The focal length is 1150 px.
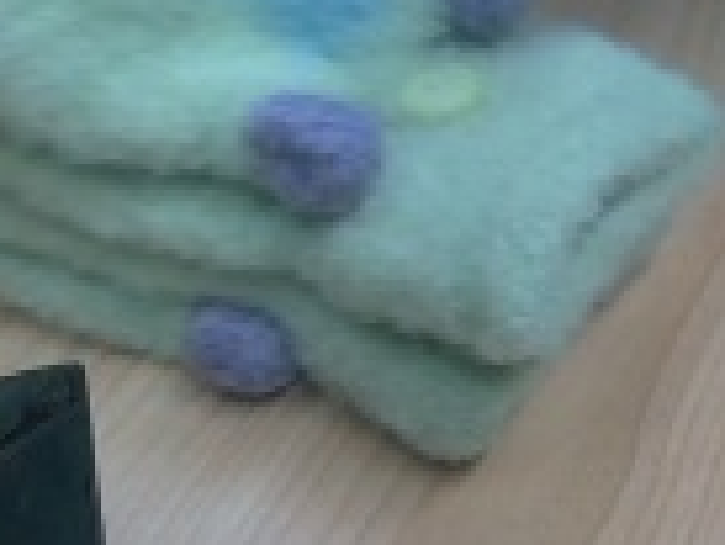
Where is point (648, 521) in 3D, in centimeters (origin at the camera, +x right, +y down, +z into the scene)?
(3.8, 3.3, 14.8)

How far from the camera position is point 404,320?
0.462ft

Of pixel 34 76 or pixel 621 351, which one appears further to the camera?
pixel 621 351

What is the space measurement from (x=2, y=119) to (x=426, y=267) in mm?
55

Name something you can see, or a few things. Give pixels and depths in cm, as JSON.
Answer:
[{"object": "folded light-green fuzzy glove", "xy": [251, 145], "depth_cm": 14.1}]

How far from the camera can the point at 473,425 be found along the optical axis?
5.73 inches

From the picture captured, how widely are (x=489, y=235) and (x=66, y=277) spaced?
0.206ft

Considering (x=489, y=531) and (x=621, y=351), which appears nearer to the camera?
(x=489, y=531)

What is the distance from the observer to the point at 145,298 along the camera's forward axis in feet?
0.53

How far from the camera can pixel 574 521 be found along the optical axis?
0.485ft

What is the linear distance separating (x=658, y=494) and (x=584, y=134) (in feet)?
0.16

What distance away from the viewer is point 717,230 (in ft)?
0.62

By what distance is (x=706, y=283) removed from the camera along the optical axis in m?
0.18

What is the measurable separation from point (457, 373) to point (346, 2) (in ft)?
0.16

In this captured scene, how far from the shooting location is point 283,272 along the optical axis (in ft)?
0.50

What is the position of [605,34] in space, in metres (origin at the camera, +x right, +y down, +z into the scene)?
(0.049, -0.047, 0.228)

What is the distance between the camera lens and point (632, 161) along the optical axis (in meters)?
0.15
